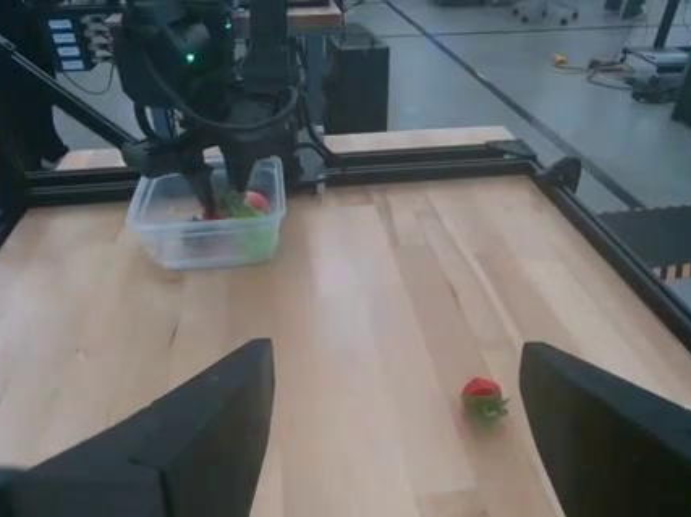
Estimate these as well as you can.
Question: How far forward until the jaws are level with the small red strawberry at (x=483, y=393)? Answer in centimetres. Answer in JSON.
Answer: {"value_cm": 27.4}

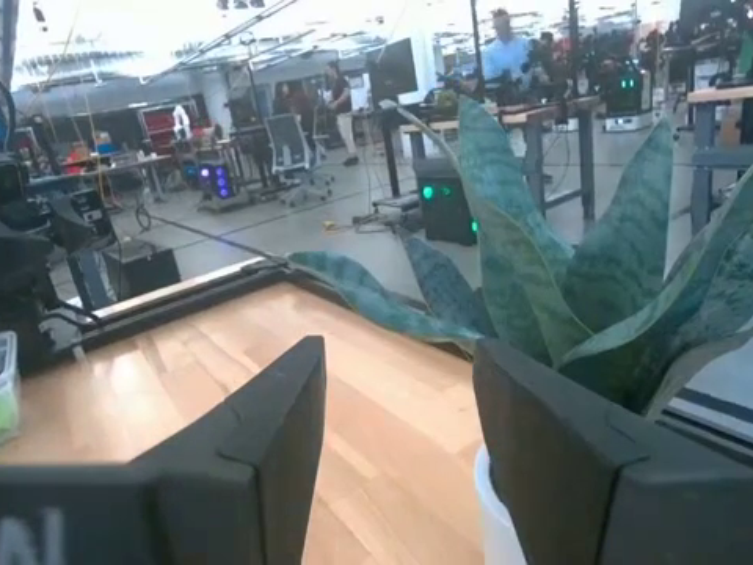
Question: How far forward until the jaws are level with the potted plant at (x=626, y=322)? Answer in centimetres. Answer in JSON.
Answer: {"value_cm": 4.7}

